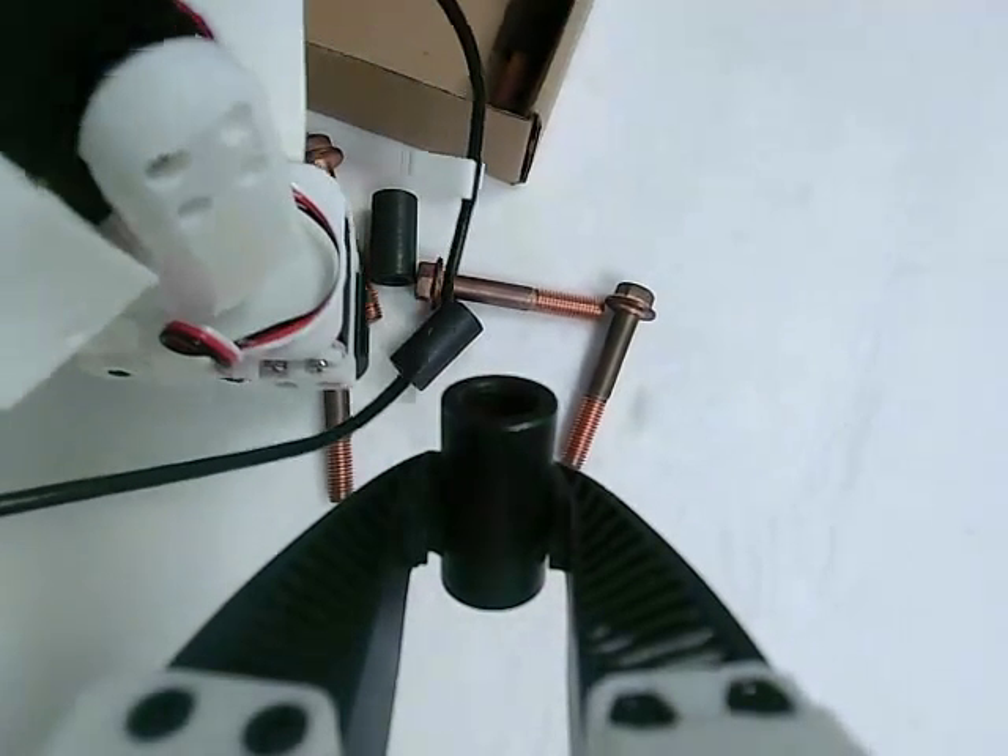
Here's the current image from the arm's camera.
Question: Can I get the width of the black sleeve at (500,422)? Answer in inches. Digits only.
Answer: 0.8

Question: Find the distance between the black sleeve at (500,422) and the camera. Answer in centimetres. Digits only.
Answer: 11.5

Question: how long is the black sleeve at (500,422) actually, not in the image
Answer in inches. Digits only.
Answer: 1.7

